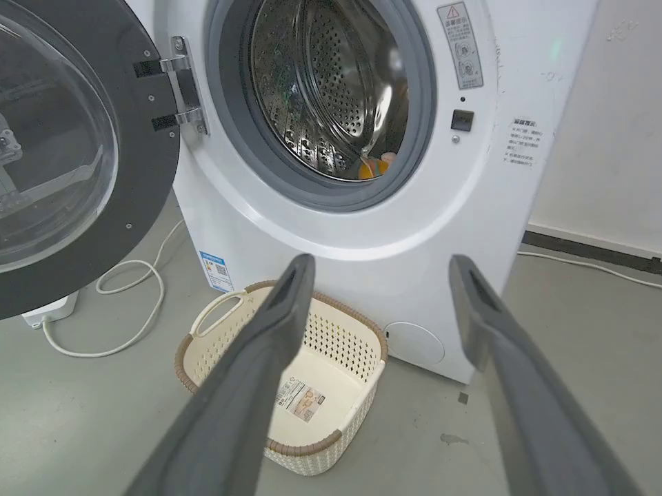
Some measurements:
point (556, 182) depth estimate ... 32.0 inches
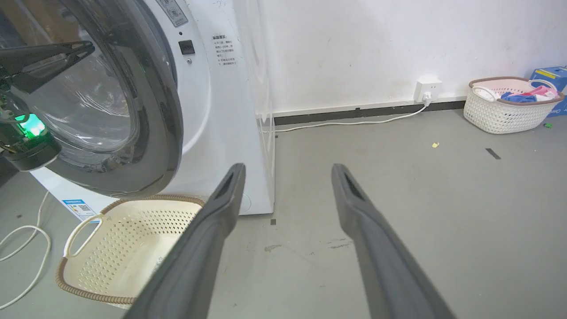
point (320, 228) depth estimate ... 24.6 inches
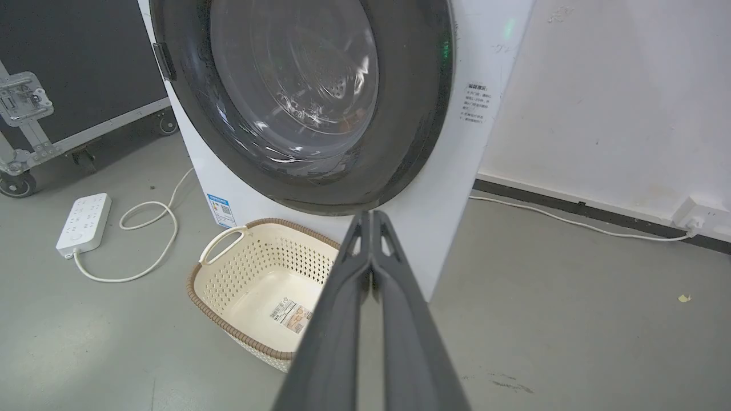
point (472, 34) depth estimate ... 12.3 inches
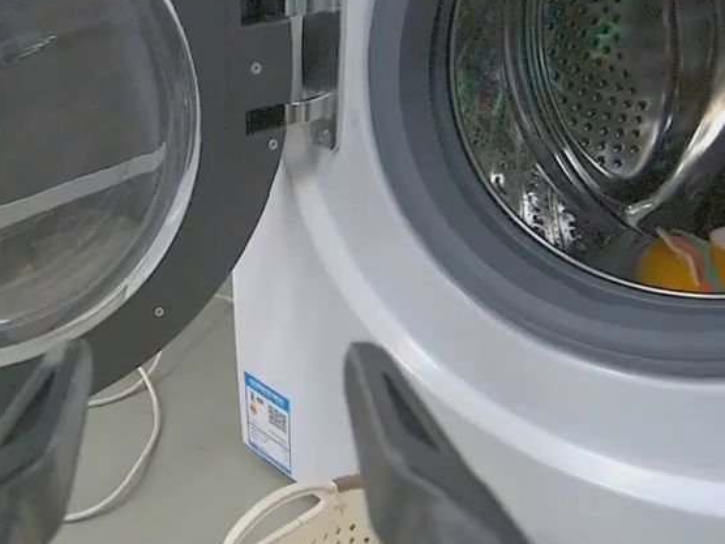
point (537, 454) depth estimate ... 19.0 inches
